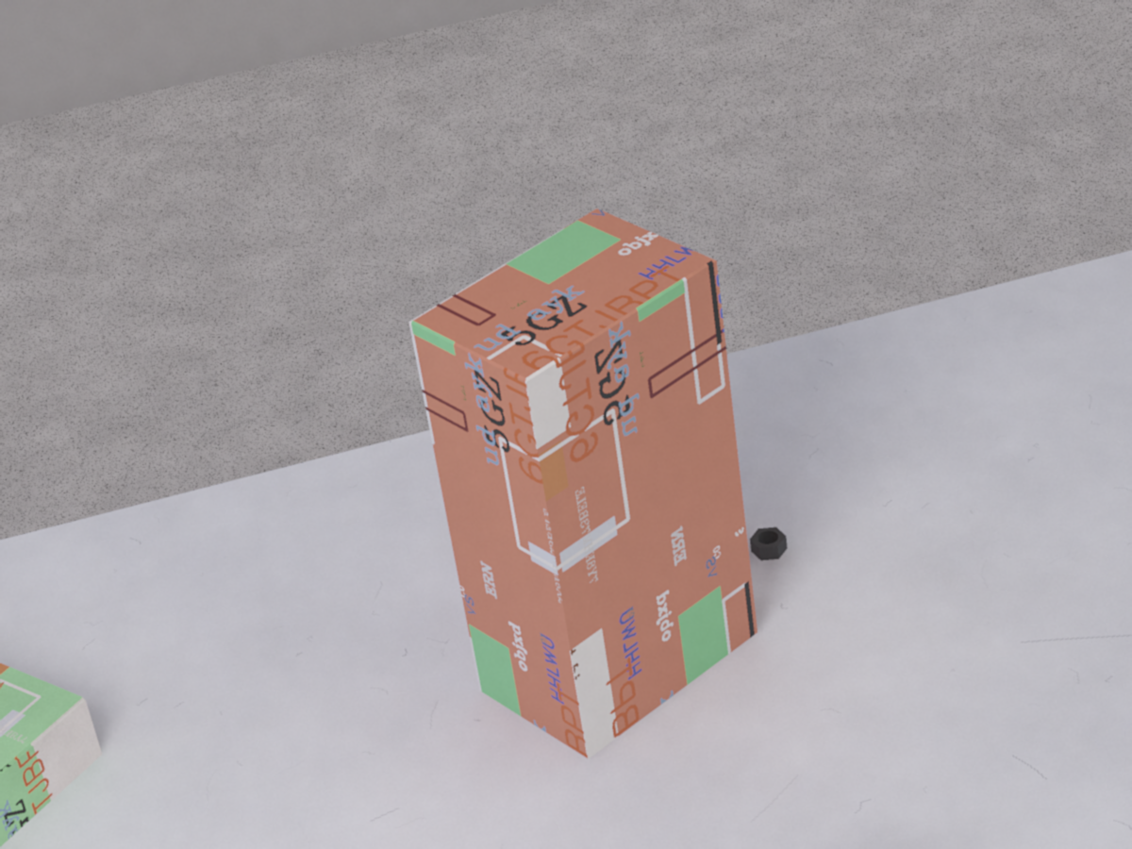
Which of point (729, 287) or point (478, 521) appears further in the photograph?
point (729, 287)

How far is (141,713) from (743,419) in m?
0.291

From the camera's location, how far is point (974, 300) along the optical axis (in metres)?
1.210

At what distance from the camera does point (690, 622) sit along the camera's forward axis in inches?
39.66

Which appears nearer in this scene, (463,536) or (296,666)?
(463,536)

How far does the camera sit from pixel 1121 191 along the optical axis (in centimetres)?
287.0

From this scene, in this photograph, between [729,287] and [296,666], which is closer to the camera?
[296,666]

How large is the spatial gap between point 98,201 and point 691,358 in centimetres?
227.5

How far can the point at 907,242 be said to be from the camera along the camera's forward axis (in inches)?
111.82

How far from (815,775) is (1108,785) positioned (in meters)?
0.105

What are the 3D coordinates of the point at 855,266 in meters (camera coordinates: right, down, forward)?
(0.304, -0.166, 2.816)

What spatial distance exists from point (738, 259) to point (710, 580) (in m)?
1.867

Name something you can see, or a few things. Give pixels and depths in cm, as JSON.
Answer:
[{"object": "nut", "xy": [768, 543], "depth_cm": 108.6}]

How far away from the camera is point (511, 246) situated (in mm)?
2935

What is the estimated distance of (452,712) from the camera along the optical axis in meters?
1.026

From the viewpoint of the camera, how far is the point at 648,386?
3.085 feet

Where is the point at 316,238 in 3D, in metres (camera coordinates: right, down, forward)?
(-0.280, -0.209, 3.003)

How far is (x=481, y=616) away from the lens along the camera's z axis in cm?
100.2
